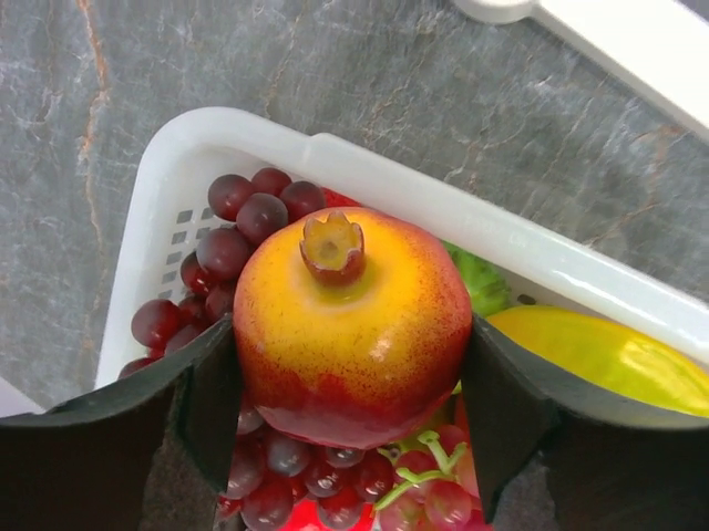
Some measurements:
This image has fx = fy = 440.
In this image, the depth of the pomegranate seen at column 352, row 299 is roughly 11.0 cm.
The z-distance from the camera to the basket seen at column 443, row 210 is 14.4 cm.
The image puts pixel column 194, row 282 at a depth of 17.1 cm.
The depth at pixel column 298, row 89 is 24.5 cm.
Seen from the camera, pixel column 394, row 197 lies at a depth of 14.5 cm.
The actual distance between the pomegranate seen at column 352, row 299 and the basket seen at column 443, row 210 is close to 5.2 cm.
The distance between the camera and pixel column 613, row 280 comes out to 13.5 cm.
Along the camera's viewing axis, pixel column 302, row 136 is 14.8 cm out.
